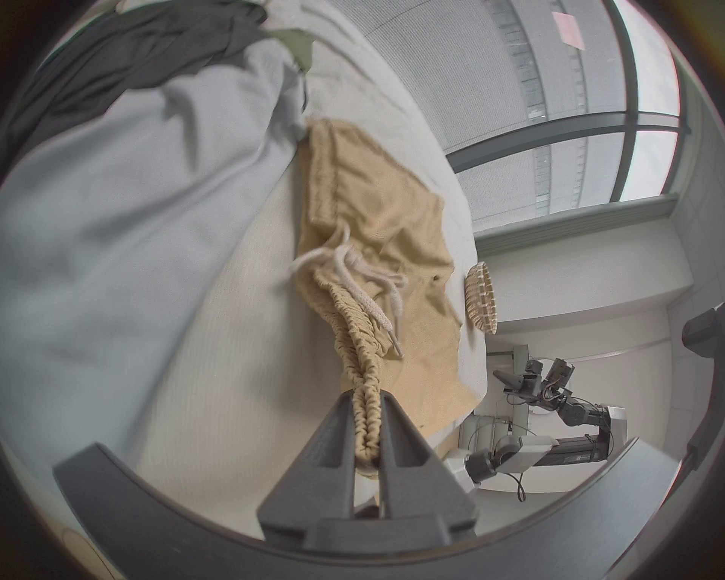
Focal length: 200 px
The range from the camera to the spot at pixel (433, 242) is 0.42m.
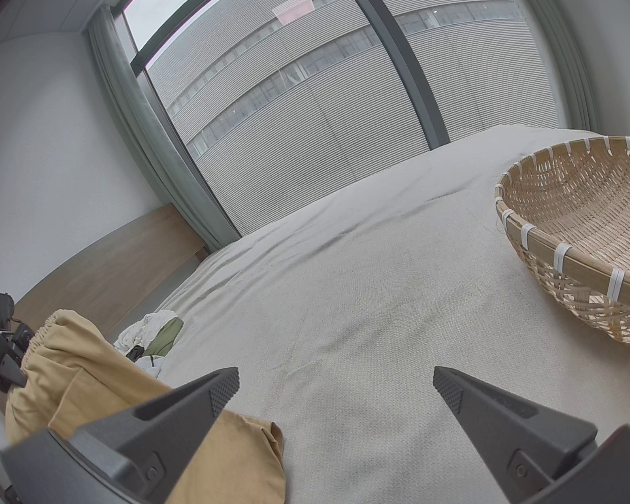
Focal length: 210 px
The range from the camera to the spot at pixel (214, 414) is 0.06m.
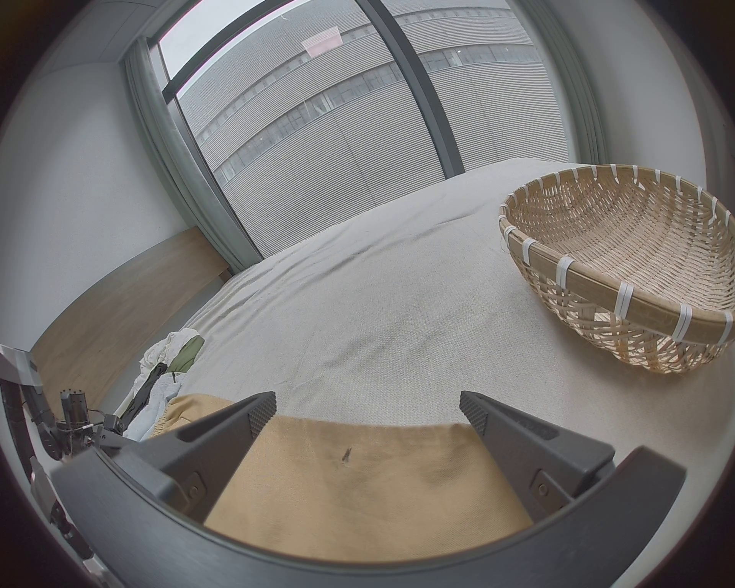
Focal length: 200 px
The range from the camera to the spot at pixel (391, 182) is 1.05m.
